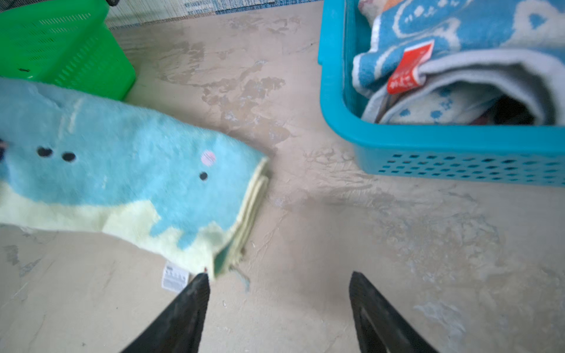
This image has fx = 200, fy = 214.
Nudging the orange tag at column 405, row 80 sideways with fingers on its right side in the camera's view: toward the gripper or away from the gripper?
Toward the gripper
If the towel at column 106, row 167 gets towed away from the middle of the image, which side goes first, left or right?
Left
